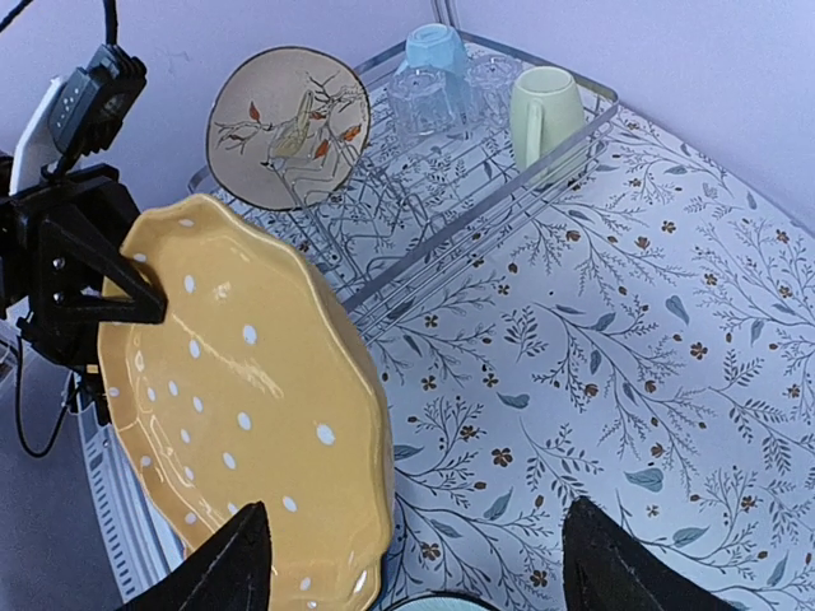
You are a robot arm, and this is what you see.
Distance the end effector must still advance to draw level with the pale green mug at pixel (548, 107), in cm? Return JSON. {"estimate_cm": 33.8}
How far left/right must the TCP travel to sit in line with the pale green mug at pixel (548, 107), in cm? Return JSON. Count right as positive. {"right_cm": 12.8}
